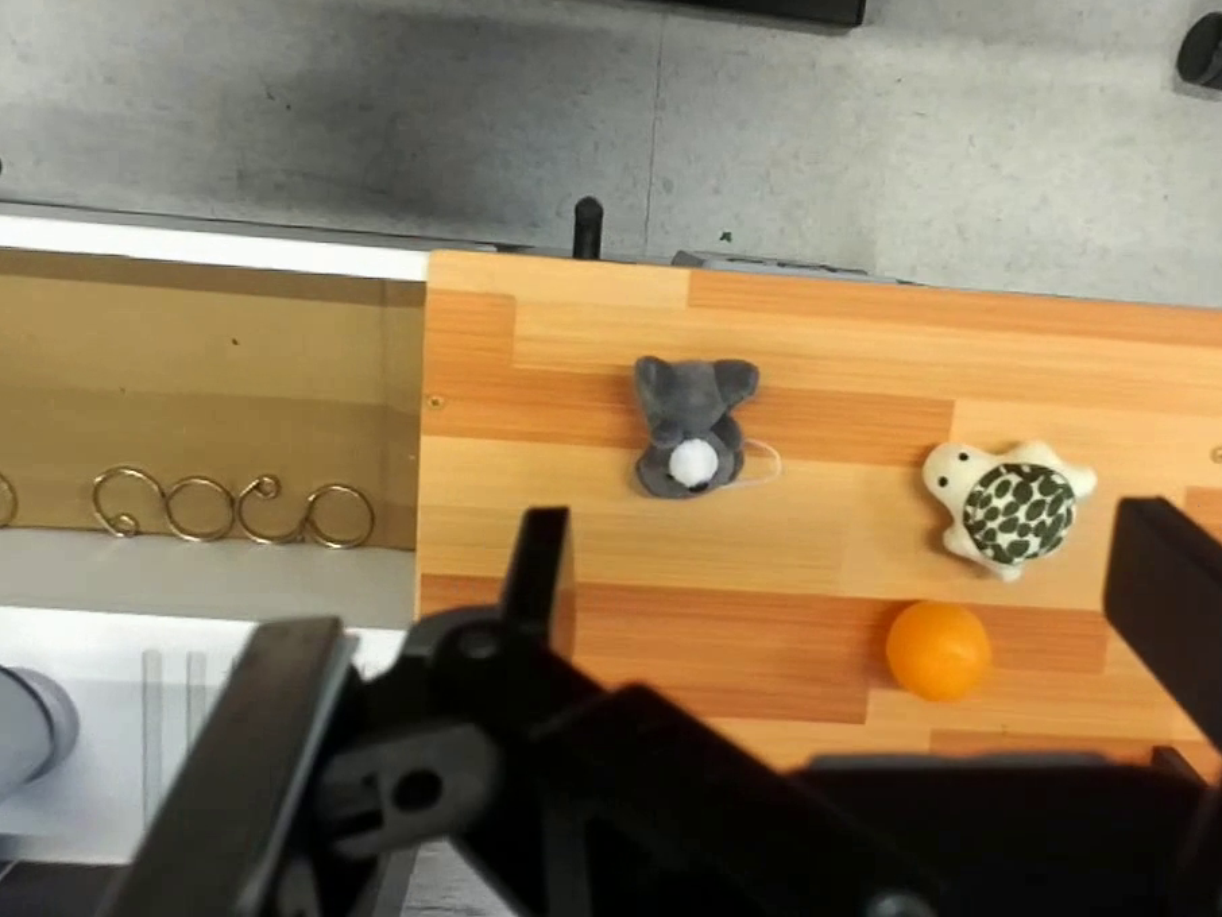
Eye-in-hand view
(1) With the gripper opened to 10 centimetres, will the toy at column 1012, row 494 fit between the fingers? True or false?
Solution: True.
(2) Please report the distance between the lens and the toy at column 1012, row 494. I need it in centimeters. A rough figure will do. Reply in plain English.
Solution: The toy at column 1012, row 494 has a depth from the camera of 41 centimetres.
